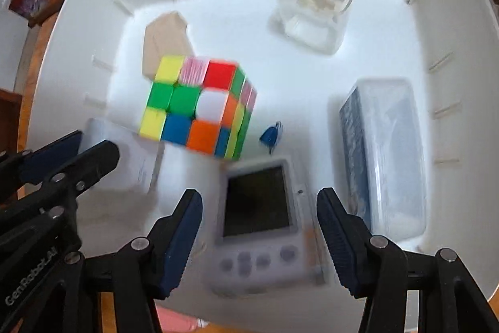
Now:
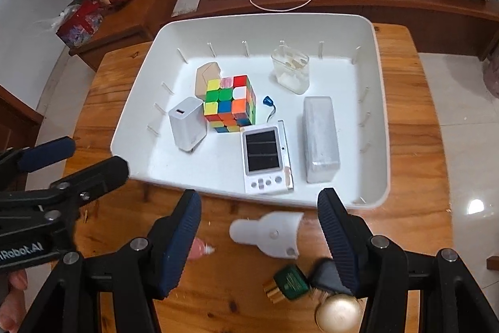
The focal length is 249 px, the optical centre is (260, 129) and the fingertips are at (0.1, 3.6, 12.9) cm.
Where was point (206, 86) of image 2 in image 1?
[157, 65]
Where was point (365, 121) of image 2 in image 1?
[447, 113]
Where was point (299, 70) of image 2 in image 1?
[325, 12]
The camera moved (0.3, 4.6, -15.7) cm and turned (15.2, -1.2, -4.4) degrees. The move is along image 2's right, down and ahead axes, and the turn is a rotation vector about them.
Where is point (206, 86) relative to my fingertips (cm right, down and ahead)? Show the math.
In image 1: (157, 65)
Lens distortion: too large to triangulate
Estimated depth ≈ 35.2 cm
Right of the camera ≈ -7.9 cm
Down from the camera ≈ -6.2 cm
From the fingertips = (right, down, depth) − fingertips = (-7.9, -6.2, 35.2) − (0.1, 3.6, 12.9) = (-8.0, -9.8, 22.3) cm
Between the fingers? no
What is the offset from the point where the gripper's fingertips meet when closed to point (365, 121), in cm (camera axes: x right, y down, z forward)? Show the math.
In image 1: (447, 113)
Lens distortion: too large to triangulate
Estimated depth ≈ 29.5 cm
Right of the camera ≈ 13.3 cm
Down from the camera ≈ -1.0 cm
From the fingertips = (right, down, depth) − fingertips = (13.3, -1.0, 29.5) − (0.1, 3.6, 12.9) = (13.2, -4.6, 16.6) cm
Between the fingers? no
